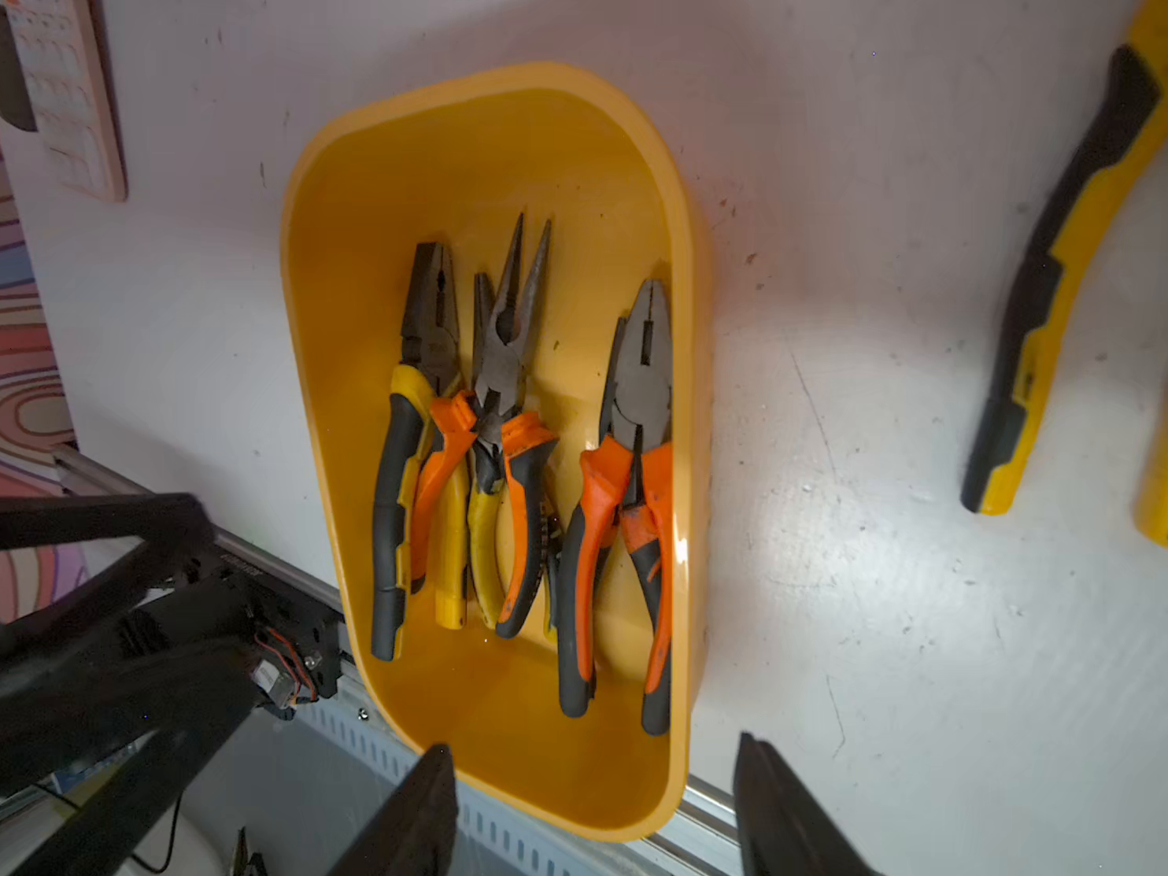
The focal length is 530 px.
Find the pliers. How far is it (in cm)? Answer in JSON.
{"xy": [626, 470], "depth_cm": 20.2}
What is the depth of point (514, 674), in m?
0.276
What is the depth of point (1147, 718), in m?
0.169
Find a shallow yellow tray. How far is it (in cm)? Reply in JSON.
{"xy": [432, 165], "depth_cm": 19.9}
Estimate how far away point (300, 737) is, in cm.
43.0
